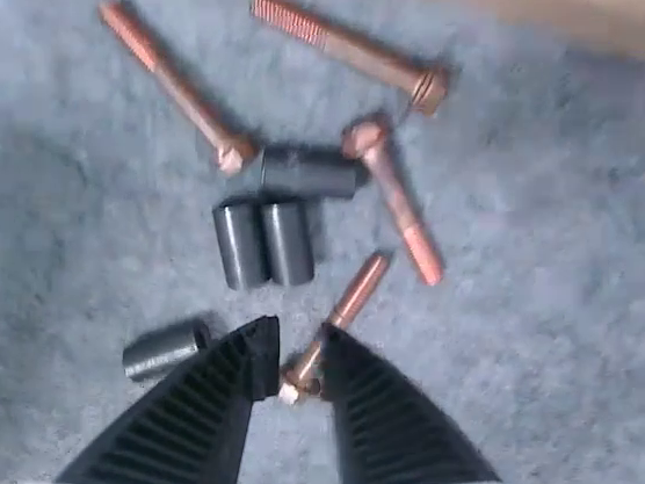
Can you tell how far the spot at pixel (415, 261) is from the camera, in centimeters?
21 centimeters or so.
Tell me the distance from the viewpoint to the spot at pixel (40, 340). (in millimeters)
Maybe 230 millimeters.
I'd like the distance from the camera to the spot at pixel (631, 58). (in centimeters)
Approximately 19 centimeters.
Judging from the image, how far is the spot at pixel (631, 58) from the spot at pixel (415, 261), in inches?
Estimated: 4 inches.
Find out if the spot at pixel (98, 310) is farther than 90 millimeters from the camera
yes
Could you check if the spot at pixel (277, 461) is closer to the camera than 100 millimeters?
no
